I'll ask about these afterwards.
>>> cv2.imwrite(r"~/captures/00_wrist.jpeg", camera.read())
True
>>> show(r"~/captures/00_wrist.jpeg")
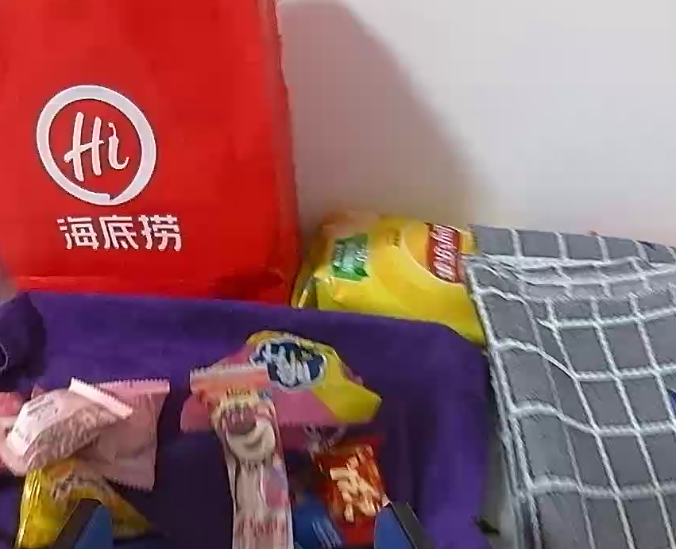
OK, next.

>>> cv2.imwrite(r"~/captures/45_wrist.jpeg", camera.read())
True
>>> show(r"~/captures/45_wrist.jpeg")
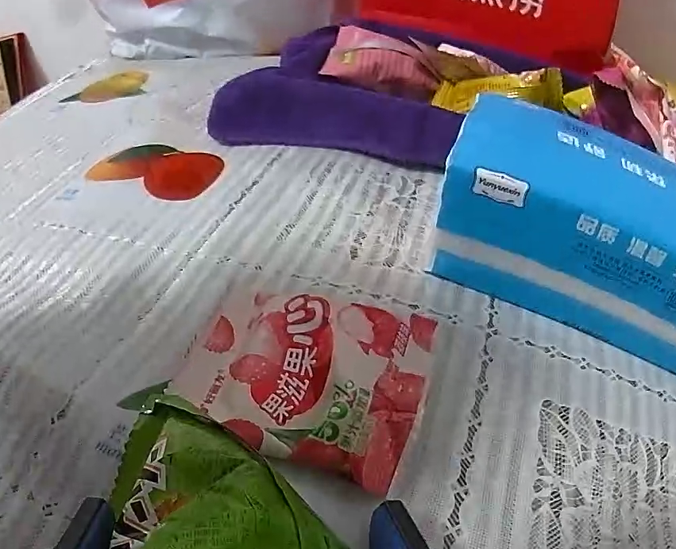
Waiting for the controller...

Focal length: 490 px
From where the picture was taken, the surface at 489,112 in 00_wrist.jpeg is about 37.8 centimetres away.
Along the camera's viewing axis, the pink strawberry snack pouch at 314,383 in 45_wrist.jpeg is 13.5 centimetres out.
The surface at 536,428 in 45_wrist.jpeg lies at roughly 14.8 centimetres from the camera.
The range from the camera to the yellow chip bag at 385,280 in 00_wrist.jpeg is 34.7 centimetres.
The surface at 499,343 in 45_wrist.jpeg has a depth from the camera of 17.6 centimetres.
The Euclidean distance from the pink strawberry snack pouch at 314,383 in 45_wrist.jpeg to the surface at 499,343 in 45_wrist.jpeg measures 7.9 centimetres.
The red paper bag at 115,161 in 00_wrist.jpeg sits 27.6 centimetres from the camera.
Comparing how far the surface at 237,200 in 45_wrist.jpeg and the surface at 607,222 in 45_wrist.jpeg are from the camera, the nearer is the surface at 607,222 in 45_wrist.jpeg.
